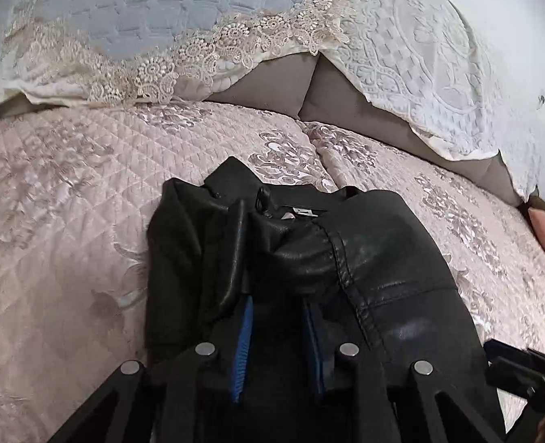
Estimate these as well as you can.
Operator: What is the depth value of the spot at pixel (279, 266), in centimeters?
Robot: 11.7
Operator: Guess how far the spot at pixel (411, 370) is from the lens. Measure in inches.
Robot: 2.4
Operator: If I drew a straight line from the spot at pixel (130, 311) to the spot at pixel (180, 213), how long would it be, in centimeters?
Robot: 6.7
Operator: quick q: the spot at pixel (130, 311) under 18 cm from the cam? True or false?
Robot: True.
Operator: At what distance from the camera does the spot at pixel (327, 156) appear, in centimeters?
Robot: 39.8
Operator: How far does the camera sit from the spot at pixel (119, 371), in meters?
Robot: 0.059
